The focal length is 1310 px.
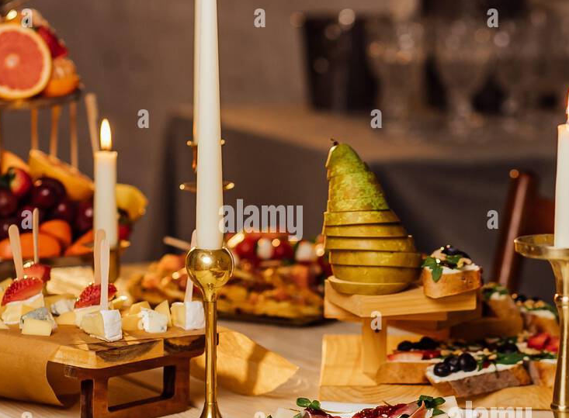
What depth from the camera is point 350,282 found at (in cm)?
149

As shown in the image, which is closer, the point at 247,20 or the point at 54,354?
the point at 54,354

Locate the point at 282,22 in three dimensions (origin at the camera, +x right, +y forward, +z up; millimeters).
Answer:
(-7, 5242, 741)

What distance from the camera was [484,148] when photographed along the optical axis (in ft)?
11.3

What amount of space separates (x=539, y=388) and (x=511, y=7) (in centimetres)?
263

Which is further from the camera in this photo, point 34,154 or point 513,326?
point 34,154

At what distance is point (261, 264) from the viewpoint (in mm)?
2008

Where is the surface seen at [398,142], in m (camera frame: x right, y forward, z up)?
(0.31, 3.52, 0.18)

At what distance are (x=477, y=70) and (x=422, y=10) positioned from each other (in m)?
0.63

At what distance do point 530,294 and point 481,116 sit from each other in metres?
0.79

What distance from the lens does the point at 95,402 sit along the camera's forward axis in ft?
4.64

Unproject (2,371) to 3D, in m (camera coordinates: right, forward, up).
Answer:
(-0.32, 1.45, -0.18)

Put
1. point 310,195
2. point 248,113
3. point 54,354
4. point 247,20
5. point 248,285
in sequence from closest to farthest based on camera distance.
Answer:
1. point 54,354
2. point 248,285
3. point 310,195
4. point 248,113
5. point 247,20

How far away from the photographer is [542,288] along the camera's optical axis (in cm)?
328

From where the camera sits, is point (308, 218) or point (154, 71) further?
point (154, 71)

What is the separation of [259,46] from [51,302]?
151 inches

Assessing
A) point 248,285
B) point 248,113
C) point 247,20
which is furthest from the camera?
point 247,20

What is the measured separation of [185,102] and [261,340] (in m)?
3.80

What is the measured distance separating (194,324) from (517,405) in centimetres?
38

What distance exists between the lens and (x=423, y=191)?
3317 mm

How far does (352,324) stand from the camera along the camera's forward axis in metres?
1.95

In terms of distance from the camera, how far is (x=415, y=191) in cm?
331

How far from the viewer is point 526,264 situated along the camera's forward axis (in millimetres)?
3200
